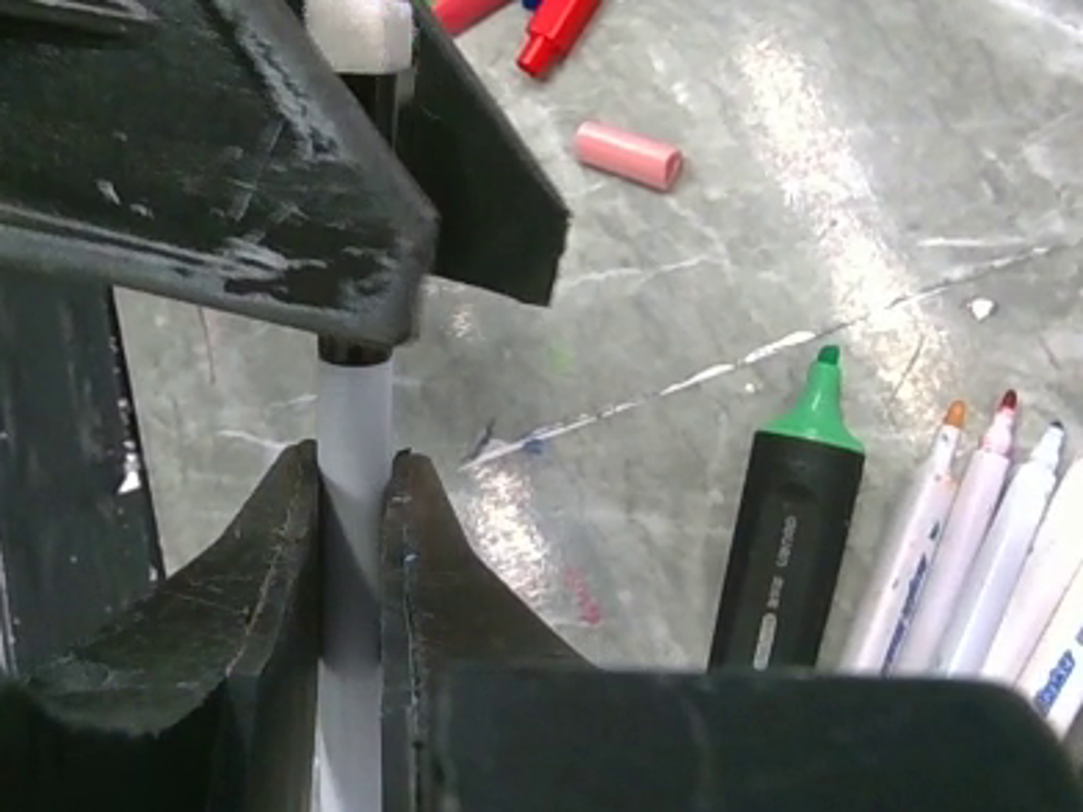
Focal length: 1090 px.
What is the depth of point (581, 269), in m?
0.327
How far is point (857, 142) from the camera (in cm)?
30.5
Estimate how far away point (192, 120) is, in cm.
9.8
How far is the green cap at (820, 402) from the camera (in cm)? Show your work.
Physical size ≈ 2.6 cm
Edge pixels: (812, 440), (833, 345)
Size in the image = sqrt((833 - 812)^2 + (440 - 345)^2) = 97 px
Depth = focal length * physical size / size in the image = 1090 * 2.6 / 97 = 29.2 cm
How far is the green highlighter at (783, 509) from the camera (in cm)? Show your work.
Physical size ≈ 2.6 cm
Edge pixels: (740, 500), (848, 523)
Size in the image = sqrt((848 - 740)^2 + (523 - 500)^2) = 110 px
Depth = focal length * physical size / size in the image = 1090 * 2.6 / 110 = 25.8 cm
